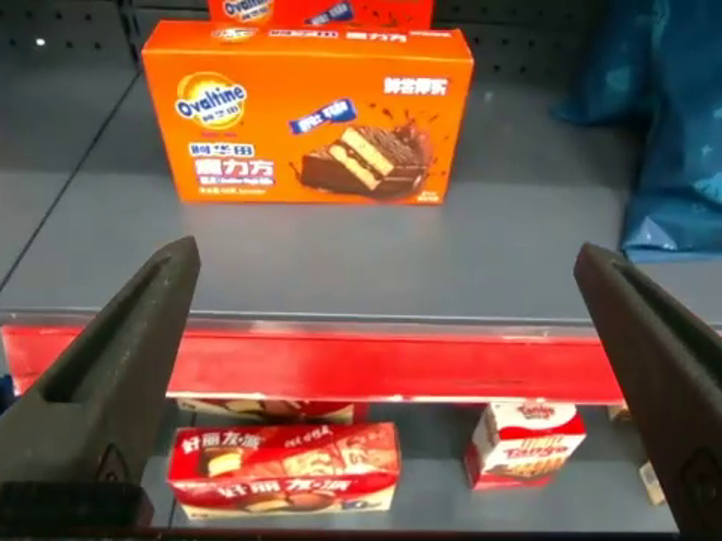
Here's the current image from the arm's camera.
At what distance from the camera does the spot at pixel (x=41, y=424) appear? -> 0.069 meters
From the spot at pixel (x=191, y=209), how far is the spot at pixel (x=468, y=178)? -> 0.197 meters
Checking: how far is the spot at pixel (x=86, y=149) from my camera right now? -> 0.366 meters
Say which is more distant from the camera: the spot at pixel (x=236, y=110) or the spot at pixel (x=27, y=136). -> the spot at pixel (x=27, y=136)
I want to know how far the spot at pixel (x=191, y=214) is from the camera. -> 0.321 meters
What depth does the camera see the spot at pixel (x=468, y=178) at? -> 0.363 meters
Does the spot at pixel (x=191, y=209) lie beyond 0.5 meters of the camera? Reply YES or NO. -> NO
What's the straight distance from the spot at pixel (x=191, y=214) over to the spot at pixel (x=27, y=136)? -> 0.169 meters
